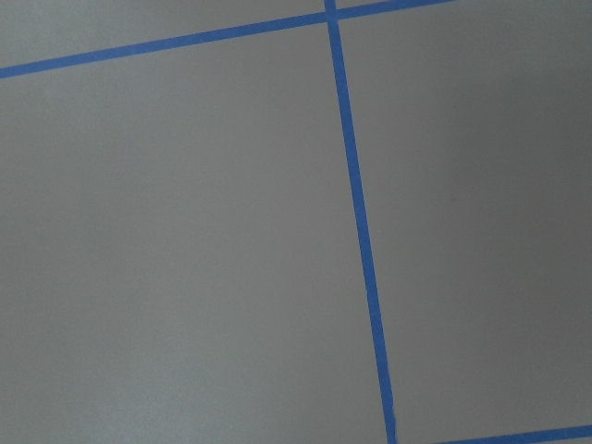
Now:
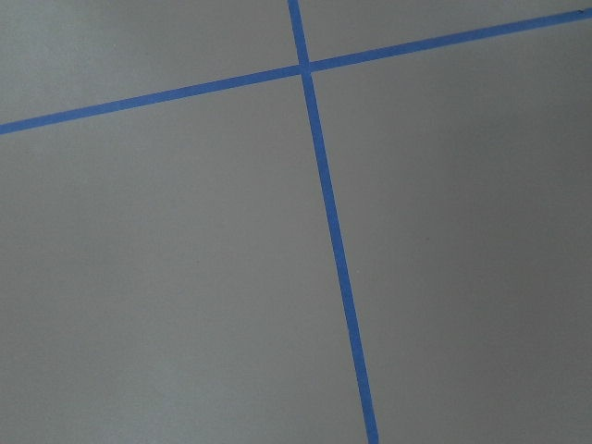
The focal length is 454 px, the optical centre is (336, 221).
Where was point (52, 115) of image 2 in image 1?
[65, 57]
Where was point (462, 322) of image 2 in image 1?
[484, 287]
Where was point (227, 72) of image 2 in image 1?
[248, 17]
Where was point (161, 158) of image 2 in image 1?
[178, 106]
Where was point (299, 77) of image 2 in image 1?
[325, 24]
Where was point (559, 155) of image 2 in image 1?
out of view
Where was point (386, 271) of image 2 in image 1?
[408, 232]
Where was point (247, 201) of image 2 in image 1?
[266, 153]
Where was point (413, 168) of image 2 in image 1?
[441, 126]
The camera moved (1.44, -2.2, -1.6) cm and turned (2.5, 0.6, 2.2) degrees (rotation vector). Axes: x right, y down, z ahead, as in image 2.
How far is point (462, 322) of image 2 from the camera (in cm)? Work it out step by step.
Match in image 1: (484, 287)
Lens distortion: small
With the camera's turn undone = (484, 287) rotated by (-2.5, -0.6, -2.2) degrees = (483, 301)
Disparity in x = 483 - 462 = 21 px
Pixels from centre = 483 - 336 = 147 px
Depth = (focal length * move right - pixels from centre * move ahead) / disparity = (454 * 1.44 - 147 * (-1.6)) / 21 = (653.76 - (-235.2)) / 21 = 888.96 / 21 = 42.3 cm
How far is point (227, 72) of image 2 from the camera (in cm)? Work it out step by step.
Match in image 1: (248, 17)
Lens distortion: small
With the camera's turn undone = (248, 17) rotated by (-2.5, -0.6, -2.2) degrees = (237, 43)
Disparity in y = 43 - 72 = -29 px
Pixels from centre = 43 - 221 = -178 px
Depth = (focal length * move down - pixels from centre * move ahead) / disparity = (454 * (-2.2) - (-178) * (-1.6)) / (-29) = (-998.8 - 284.8) / (-29) = -1283.6 / (-29) = 44.3 cm
